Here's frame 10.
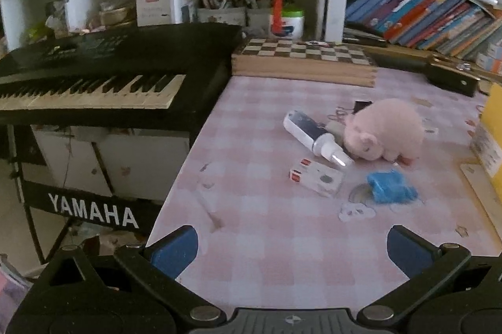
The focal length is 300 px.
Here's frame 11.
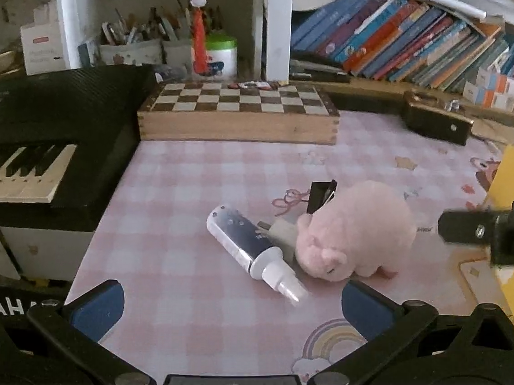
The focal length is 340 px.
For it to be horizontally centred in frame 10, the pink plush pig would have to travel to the left.
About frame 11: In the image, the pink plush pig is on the right.
